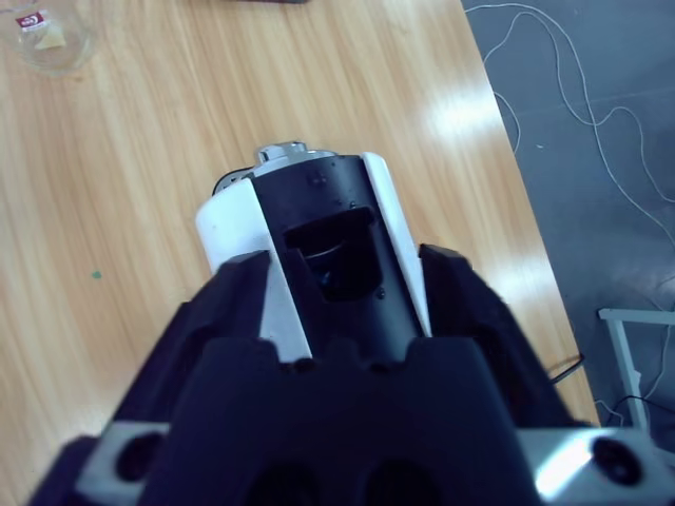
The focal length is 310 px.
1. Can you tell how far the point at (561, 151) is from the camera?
1546 mm
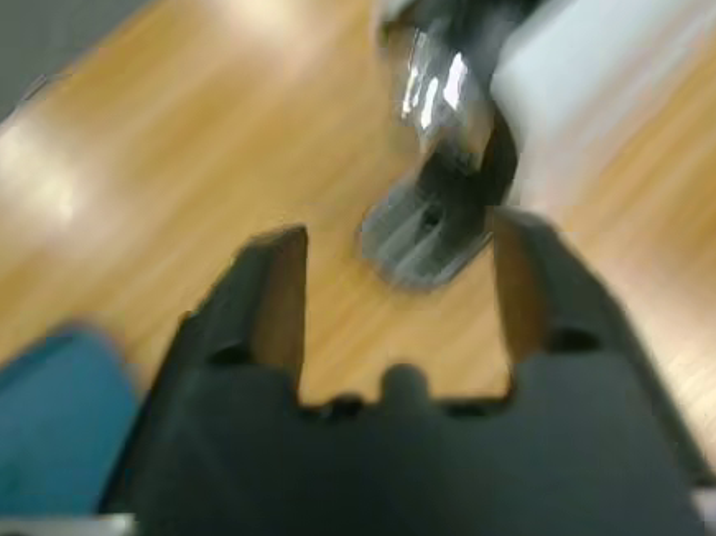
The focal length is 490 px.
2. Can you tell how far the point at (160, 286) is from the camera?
414 mm
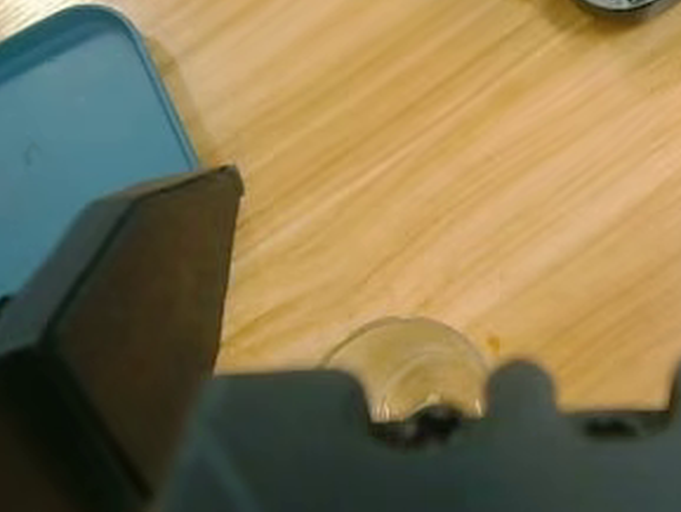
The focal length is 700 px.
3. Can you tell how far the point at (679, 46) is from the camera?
319 mm
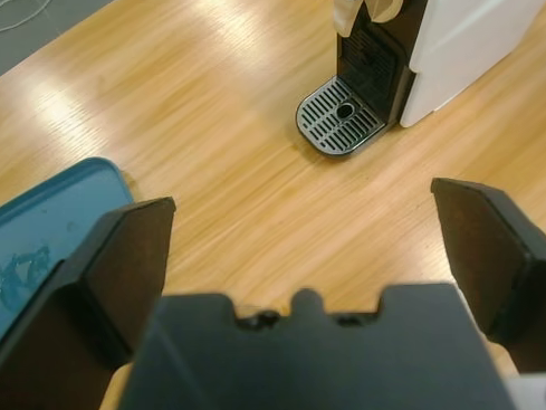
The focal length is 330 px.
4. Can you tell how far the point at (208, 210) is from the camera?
379 mm
